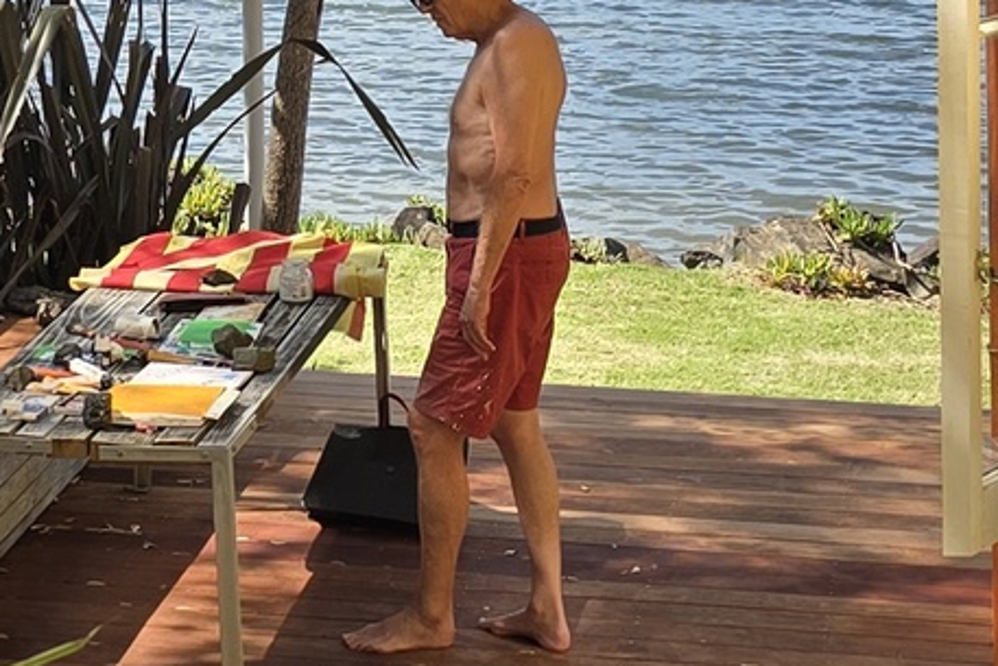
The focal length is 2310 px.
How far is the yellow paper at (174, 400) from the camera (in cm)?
447.7
